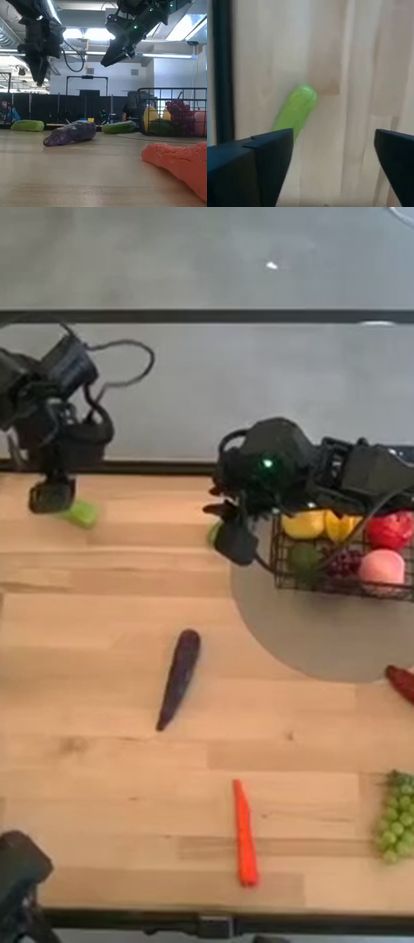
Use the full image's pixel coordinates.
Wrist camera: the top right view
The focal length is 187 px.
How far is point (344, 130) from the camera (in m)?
0.273
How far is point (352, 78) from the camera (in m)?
0.259
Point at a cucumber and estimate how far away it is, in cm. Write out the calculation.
Pixel: (297, 109)
Edges: (283, 103), (307, 117)
Size in the image = sqrt((307 - 283)^2 + (117 - 103)^2) = 28 px
Real size ≈ 3.6 cm
Distance = focal length * real size / size in the image = 187 * 3.6 / 28 = 24.0 cm
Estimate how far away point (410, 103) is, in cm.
26.5
